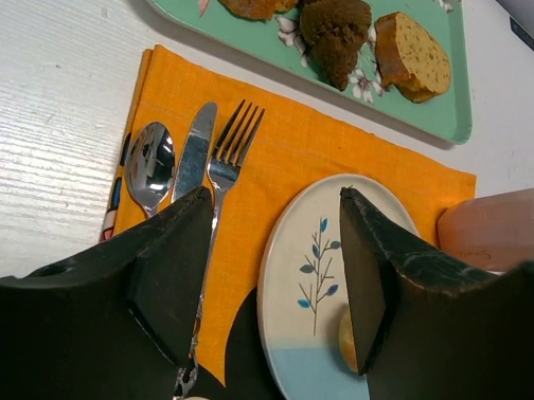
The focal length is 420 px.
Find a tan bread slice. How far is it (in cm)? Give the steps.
Location: (414, 64)
Edge pixels: (401, 13), (422, 100)
Apparent size = √((422 - 401)² + (100 - 13)²) = 89 px
Real size ≈ 10.2 cm
Depth = focal length · real size / apparent size = 420 · 10.2 / 89 = 48.1 cm
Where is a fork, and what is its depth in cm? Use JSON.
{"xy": [232, 145], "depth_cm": 31.4}
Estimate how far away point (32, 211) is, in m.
0.23
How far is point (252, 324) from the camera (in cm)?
29.6
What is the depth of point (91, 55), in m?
0.27
